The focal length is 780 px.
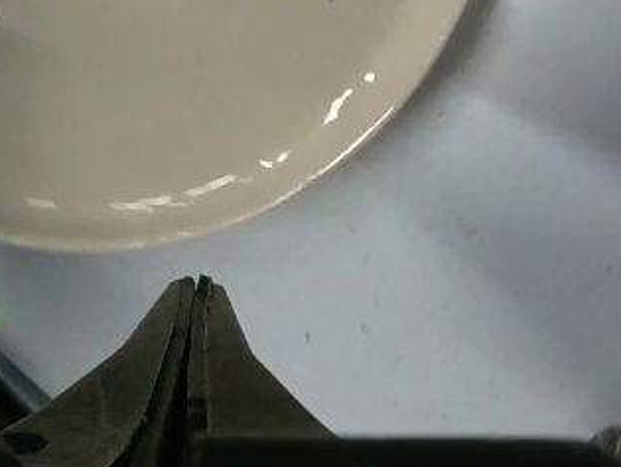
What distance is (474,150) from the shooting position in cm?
20.0

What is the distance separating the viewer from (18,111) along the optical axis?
20.9 cm

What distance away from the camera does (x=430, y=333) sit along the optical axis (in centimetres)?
23.8

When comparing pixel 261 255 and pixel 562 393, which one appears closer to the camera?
pixel 562 393

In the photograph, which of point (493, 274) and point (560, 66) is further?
point (493, 274)

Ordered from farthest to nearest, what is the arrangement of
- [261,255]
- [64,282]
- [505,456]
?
[64,282], [261,255], [505,456]

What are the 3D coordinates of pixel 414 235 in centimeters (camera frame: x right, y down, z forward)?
(2.9, 0.0, 22.2)

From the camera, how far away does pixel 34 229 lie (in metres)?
0.22

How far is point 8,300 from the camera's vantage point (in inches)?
14.36

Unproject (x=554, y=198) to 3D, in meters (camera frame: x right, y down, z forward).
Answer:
(0.059, -0.009, 0.195)

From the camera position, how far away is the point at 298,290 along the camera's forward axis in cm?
25.8

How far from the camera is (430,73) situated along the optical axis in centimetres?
19.5

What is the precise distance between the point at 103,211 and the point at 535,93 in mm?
117

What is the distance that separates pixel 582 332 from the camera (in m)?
0.21

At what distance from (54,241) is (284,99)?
0.08 m

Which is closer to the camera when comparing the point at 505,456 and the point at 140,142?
the point at 505,456

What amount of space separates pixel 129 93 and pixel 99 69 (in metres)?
0.01

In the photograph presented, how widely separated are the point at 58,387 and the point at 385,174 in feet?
0.79

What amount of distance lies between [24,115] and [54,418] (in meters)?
0.15

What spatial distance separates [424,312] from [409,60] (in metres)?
0.08

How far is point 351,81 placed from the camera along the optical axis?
0.625ft

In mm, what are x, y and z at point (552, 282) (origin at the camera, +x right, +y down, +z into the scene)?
(62, 13, 208)

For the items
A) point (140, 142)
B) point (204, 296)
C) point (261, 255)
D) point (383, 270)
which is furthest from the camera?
point (261, 255)
